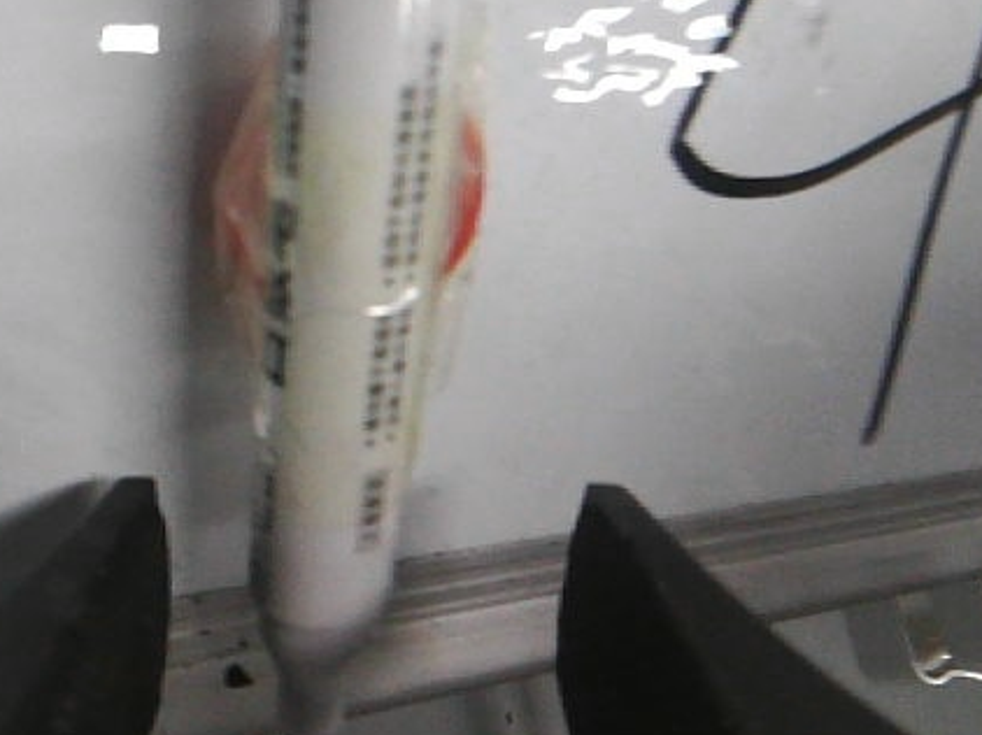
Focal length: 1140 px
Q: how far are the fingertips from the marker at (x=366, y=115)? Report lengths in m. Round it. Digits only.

0.05

